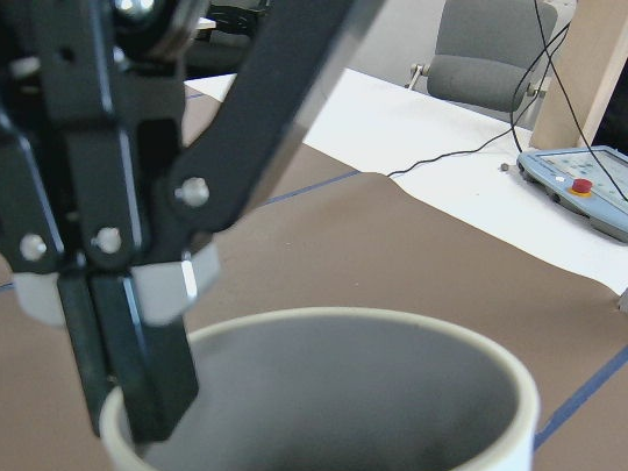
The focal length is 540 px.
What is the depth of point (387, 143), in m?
1.135
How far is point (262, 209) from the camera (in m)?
0.664
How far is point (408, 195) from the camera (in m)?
0.710
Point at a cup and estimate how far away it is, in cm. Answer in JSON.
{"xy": [344, 433], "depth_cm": 15.2}
